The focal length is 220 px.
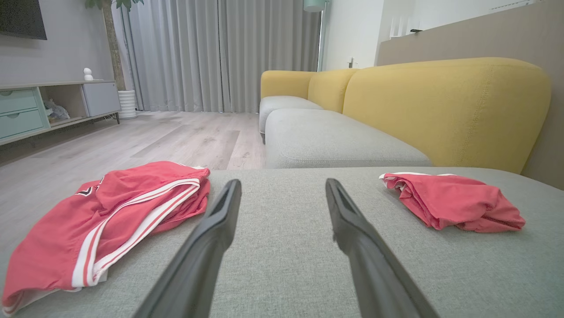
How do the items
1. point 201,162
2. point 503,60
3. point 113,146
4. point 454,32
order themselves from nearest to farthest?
point 503,60 → point 454,32 → point 201,162 → point 113,146

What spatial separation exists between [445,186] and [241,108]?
3.57 metres

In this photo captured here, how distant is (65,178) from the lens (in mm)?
1202

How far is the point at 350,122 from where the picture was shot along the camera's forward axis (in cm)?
118.2

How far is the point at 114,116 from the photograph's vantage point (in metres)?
2.69

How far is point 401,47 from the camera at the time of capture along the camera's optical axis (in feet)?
4.87

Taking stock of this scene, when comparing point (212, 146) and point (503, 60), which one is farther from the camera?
point (212, 146)

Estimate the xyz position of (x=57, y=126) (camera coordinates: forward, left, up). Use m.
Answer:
(1.670, 1.827, 0.343)

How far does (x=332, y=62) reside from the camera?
280.0cm

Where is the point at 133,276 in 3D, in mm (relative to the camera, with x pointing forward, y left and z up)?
(217, 153, -111)

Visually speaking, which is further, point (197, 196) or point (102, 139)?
point (102, 139)

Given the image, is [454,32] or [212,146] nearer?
[454,32]

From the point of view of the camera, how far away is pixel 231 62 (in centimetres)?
334.6

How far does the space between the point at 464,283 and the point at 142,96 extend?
415.1 cm

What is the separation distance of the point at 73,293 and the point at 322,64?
3.56m

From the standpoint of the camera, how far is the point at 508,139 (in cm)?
67.6

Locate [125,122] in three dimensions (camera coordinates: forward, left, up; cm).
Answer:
(263.6, 194.4, 58.4)

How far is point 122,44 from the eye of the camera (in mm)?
3052

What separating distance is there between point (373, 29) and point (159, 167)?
82.46 inches

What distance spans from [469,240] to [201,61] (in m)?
3.79

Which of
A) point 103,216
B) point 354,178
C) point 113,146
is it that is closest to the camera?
point 103,216

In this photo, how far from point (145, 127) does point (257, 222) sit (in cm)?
262.3

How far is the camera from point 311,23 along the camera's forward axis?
10.743ft
